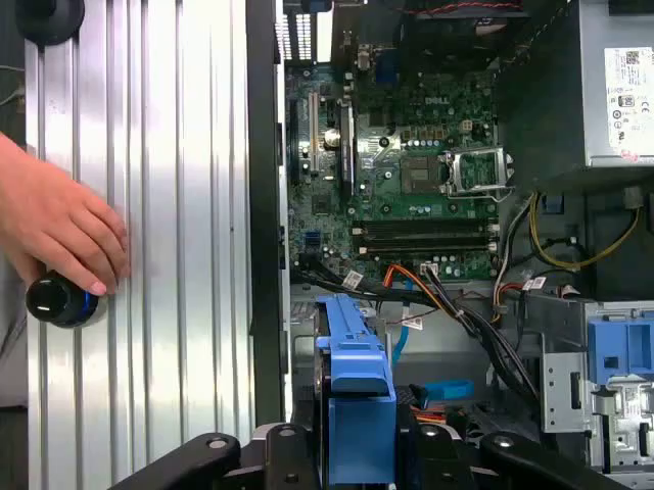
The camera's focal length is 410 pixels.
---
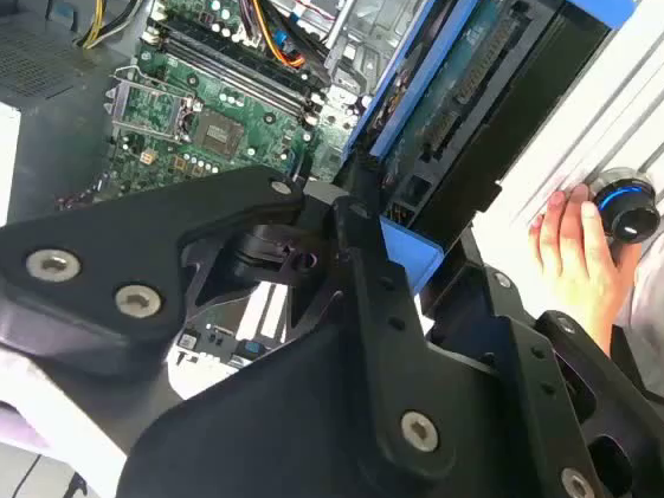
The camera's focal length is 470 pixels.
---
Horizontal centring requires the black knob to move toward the left.
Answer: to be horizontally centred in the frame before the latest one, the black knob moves right.
